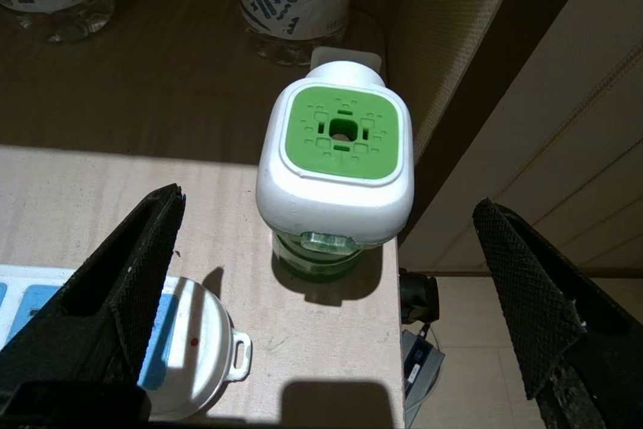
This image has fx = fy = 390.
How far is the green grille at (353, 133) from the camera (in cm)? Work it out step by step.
Actual size ≈ 3.7 cm
Endpoints: (288, 125), (399, 140)
Size in pixels = √((399 − 288)² + (140 − 125)²) = 112 px
Depth = focal length × actual size / size in pixels = 390 × 3.7 / 112 = 12.9 cm
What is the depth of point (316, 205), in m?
0.12
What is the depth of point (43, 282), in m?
0.16
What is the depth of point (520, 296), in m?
0.09
